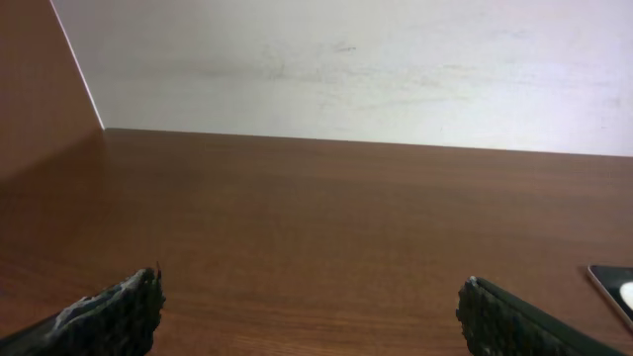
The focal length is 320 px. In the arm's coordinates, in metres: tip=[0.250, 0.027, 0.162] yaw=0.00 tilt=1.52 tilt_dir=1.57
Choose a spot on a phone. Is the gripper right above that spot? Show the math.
Phone: at (611, 278)
Spot straight below the gripper: below the picture
Offset right in the picture ~ 0.294 m
Offset up in the picture ~ 0.163 m
Picture right, in the arm's axes = (cos(yaw), sin(yaw)) = (cos(0.00), sin(0.00)) = (1.000, 0.000)
Picture up, in the arm's axes = (-sin(yaw), cos(yaw)) = (0.000, 1.000)
Move = offset right * picture right + offset up * picture up = 0.294 * (1.000, 0.000) + 0.163 * (0.000, 1.000) = (0.294, 0.163) m
New position = tip + move = (0.250, 0.027) + (0.294, 0.163) = (0.544, 0.190) m
Length of the move = sqrt(0.294**2 + 0.163**2) = 0.336 m
Lined up (within 0.02 m)? 0.336 >= 0.02, so no
